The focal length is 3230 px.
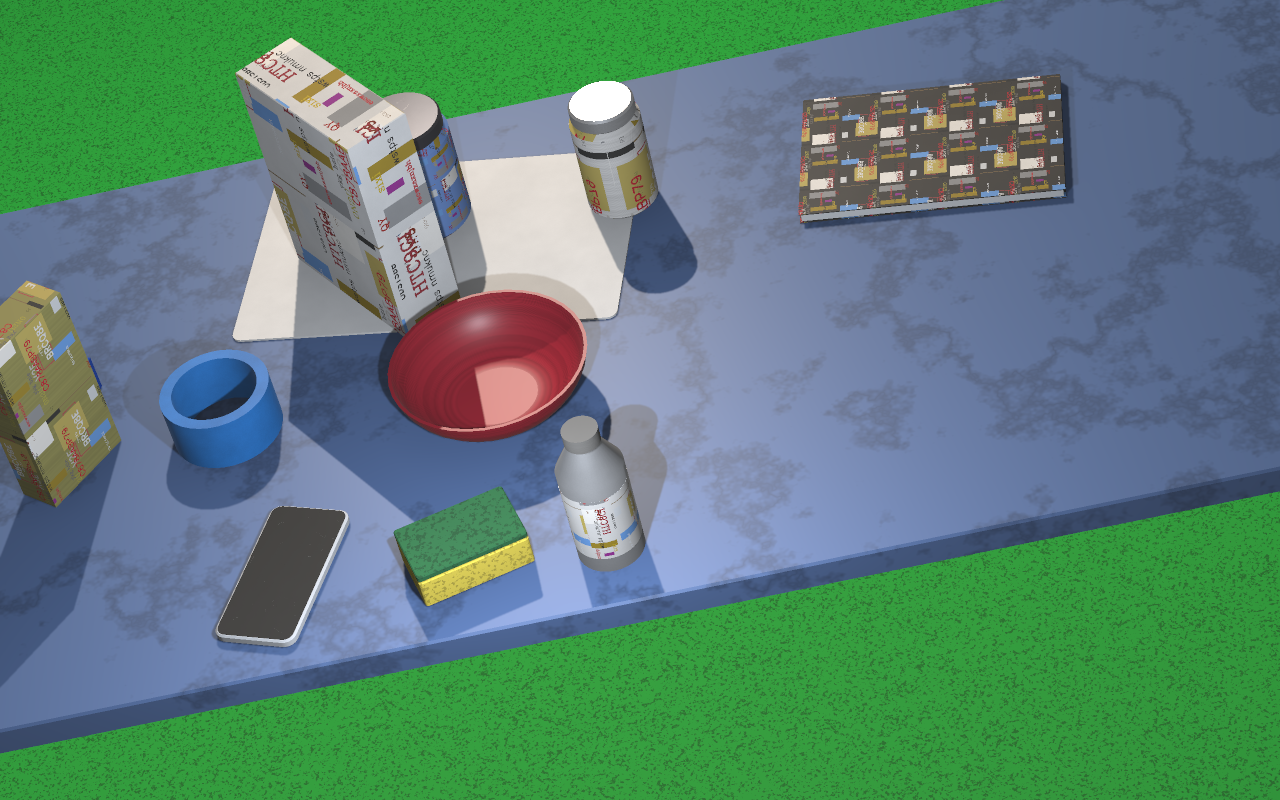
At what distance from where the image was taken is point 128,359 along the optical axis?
2900 mm

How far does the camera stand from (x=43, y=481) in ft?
9.038

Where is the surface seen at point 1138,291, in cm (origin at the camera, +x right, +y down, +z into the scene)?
(42.1, -9.2, 272.2)

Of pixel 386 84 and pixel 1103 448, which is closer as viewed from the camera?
pixel 1103 448

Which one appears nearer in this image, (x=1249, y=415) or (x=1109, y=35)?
(x=1249, y=415)

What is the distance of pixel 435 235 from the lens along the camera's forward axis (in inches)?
110.57

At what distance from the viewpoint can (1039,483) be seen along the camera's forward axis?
2.584 metres

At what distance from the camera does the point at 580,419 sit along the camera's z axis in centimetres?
253.7

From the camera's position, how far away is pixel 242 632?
2.616 meters

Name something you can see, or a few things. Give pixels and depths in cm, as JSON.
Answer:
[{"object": "bowl", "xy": [488, 365], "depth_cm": 279.9}, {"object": "box", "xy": [48, 397], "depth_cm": 272.7}]

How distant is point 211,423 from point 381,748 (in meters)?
1.062

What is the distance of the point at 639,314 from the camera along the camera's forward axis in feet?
9.242

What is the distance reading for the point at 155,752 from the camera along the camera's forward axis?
379.4cm

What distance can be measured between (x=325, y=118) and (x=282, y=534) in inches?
13.97

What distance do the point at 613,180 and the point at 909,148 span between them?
268 millimetres

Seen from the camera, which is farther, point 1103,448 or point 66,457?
point 66,457

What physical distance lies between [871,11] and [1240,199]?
182.6cm

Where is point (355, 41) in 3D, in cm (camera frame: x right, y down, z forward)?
(-41.7, -52.6, 473.3)
